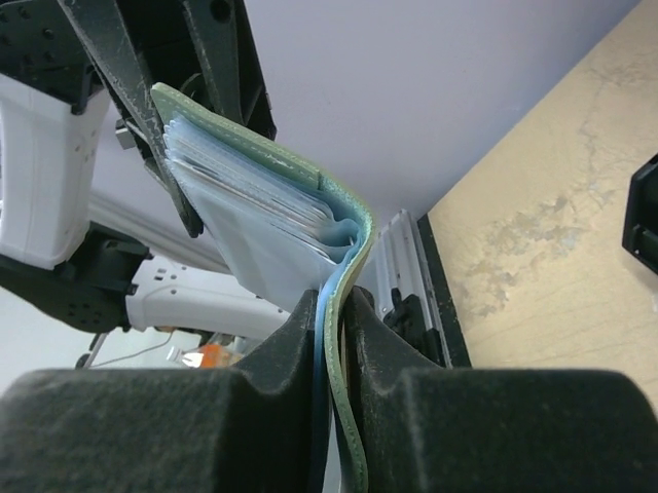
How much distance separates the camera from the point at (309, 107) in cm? Maybe 59.7 cm.
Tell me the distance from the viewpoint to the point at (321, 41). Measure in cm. It's roughly 54.0 cm from the lens.
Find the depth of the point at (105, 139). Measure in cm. Around 62.6 cm.
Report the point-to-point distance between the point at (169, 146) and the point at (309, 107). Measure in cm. It's about 50.9 cm.
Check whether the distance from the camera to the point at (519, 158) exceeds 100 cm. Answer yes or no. No.
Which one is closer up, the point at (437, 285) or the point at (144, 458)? That's the point at (144, 458).
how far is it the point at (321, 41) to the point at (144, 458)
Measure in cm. I'd say 59.1 cm.
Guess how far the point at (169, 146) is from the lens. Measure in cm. It's roughly 12.2 cm from the lens.
